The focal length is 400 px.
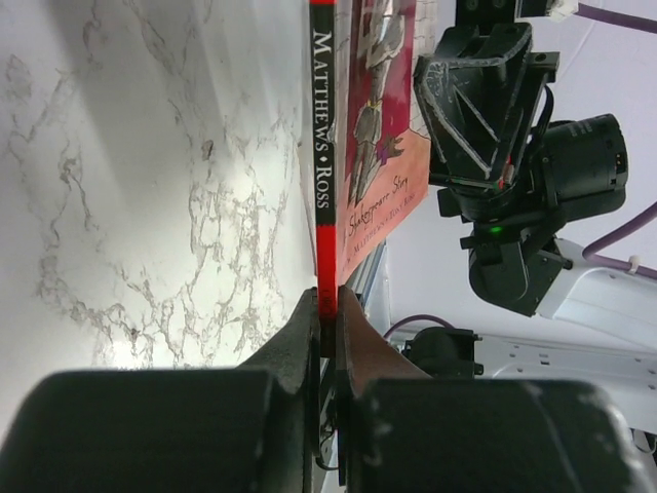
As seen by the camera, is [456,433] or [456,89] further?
[456,89]

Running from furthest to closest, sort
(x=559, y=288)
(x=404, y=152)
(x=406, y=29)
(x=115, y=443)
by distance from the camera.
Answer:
(x=559, y=288), (x=404, y=152), (x=406, y=29), (x=115, y=443)

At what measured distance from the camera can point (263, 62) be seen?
0.255 m

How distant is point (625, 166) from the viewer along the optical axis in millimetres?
260

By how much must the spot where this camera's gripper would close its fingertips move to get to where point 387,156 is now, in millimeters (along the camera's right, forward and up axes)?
(23, 10, 55)

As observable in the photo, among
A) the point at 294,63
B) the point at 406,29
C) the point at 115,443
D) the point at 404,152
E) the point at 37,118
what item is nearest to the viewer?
the point at 115,443

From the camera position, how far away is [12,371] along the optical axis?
0.391 feet

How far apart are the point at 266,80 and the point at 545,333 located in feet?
2.310

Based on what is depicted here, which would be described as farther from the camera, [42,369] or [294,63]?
[294,63]

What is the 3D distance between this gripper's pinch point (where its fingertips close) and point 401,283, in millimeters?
637

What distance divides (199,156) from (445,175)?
0.133m

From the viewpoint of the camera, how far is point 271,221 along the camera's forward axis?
0.924ft

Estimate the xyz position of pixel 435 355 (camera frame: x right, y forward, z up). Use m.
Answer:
(0.104, 0.415, -0.111)

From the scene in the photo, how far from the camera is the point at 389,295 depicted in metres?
0.792

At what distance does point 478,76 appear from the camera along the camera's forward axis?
0.703 feet

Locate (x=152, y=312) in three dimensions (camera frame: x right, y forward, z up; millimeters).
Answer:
(-79, 174, -28)

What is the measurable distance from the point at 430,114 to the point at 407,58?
1.38 inches

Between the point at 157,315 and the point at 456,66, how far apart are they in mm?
179

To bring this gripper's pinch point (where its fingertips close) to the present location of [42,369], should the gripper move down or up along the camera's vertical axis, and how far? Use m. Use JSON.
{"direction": "down", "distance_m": 0.020}

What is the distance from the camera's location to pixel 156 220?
173mm

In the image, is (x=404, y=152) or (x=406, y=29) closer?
(x=406, y=29)

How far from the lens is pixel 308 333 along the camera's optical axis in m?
0.099

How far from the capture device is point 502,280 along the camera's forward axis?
31.8 cm

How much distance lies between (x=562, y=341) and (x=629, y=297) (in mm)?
483

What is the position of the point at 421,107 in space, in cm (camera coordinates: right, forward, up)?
(3.8, 17.8, 6.2)

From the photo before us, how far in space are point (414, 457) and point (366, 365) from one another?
50 millimetres

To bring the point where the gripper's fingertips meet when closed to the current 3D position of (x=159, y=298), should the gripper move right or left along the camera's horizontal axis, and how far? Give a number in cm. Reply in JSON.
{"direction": "left", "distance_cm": 7.6}
